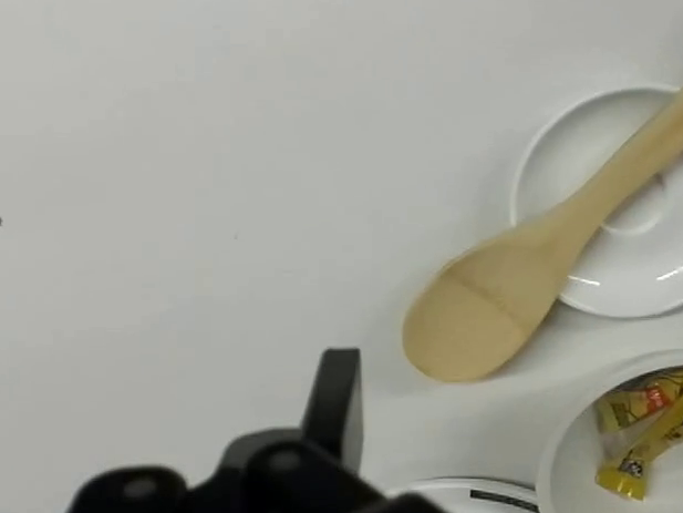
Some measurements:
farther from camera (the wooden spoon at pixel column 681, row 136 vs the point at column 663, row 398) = the point at column 663, row 398
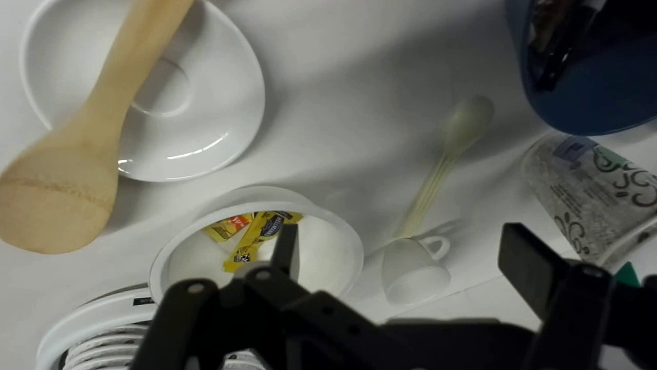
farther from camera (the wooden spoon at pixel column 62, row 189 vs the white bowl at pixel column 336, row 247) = the white bowl
